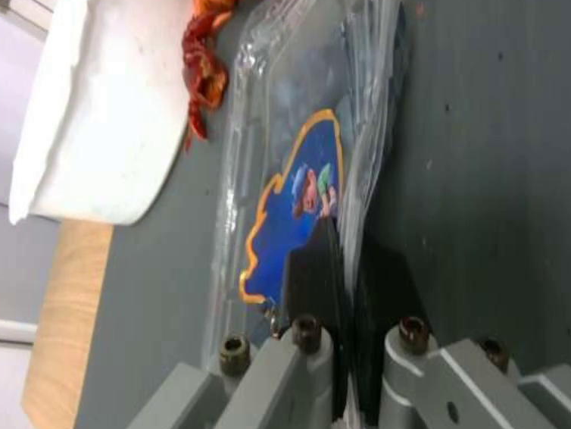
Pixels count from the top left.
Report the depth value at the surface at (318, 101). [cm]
Maybe 16.0 cm.
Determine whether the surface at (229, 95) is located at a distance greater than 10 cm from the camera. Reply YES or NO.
YES
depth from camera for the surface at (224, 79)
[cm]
Approximately 27.1 cm.
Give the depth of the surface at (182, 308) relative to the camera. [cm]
I'd estimate 25.7 cm.
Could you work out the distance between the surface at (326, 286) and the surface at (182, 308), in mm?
Just about 177 mm.
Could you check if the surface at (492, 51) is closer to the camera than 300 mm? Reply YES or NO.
YES
